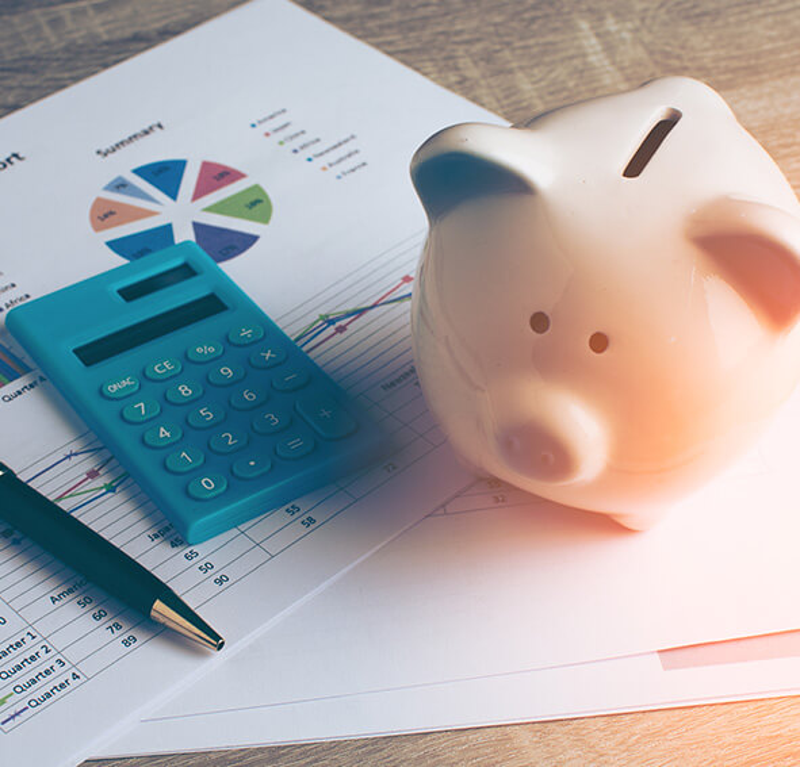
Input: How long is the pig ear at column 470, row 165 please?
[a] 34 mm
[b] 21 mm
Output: [a]
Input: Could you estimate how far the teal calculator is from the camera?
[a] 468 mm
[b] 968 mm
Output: [a]
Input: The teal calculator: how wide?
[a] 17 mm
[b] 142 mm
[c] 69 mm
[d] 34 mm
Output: [c]
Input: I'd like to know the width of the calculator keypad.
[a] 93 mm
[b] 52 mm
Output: [b]
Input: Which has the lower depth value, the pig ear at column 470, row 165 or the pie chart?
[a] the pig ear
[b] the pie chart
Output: [a]
